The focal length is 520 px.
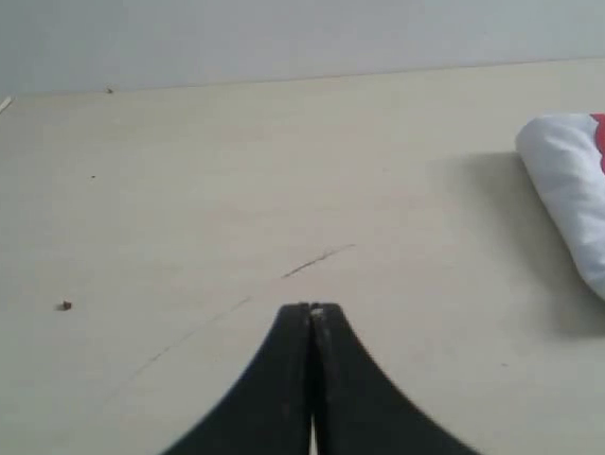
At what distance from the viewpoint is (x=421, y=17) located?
0.610 metres

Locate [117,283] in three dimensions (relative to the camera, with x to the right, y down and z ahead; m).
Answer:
(-0.137, 0.041, 0.389)

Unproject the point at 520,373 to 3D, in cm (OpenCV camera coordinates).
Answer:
(12.6, 8.4, 30.8)

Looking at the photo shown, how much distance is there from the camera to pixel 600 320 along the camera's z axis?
1.096 ft

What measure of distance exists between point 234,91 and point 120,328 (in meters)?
0.375

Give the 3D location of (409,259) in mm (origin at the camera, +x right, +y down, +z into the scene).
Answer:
(80, 24, 389)

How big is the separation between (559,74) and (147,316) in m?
0.548

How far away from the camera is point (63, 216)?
0.457 m

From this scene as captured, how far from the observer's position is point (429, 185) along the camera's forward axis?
0.463 m

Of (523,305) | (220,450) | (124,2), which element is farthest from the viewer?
(124,2)

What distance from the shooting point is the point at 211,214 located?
448mm

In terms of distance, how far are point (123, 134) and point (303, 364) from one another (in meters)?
0.536

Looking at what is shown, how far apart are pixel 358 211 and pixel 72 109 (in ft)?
1.306

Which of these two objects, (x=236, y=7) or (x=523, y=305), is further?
(x=236, y=7)

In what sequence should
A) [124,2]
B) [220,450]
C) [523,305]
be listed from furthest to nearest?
[124,2]
[523,305]
[220,450]

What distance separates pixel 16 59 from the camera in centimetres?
62.5

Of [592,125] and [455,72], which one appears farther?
[455,72]

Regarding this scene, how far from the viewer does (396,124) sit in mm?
554

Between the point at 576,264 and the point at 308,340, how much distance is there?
300 millimetres

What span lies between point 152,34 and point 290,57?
166 mm

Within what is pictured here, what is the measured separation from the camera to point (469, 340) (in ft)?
1.078

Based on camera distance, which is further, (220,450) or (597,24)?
(597,24)

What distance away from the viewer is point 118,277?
15.51 inches
